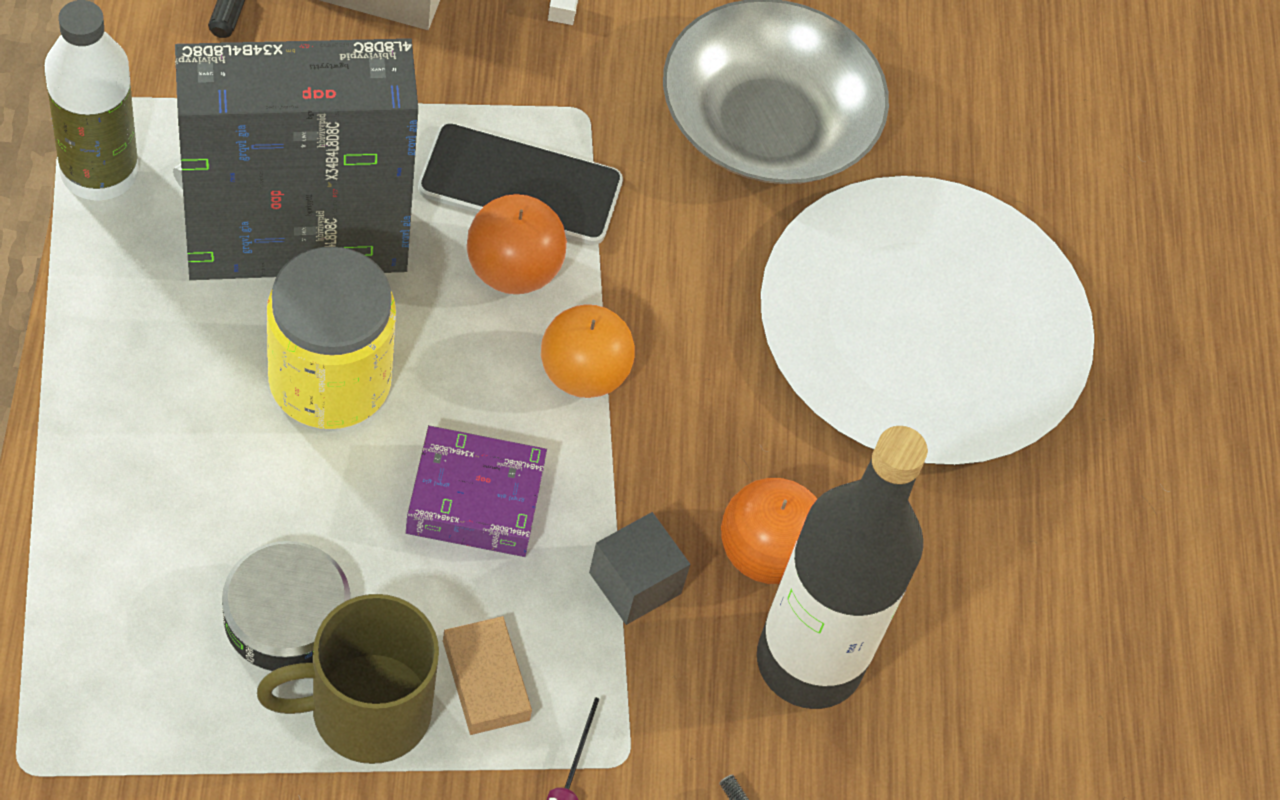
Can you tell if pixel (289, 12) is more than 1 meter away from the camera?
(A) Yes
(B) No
A
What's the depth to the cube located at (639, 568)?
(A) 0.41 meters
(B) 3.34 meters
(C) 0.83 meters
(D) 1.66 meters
D
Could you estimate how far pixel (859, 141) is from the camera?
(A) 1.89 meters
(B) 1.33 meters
A
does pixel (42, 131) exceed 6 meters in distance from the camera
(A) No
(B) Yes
A
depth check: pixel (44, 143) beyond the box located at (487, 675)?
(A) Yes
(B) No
A
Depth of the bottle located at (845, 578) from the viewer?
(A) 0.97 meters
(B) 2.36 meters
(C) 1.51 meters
C
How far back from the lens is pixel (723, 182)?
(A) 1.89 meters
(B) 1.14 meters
A
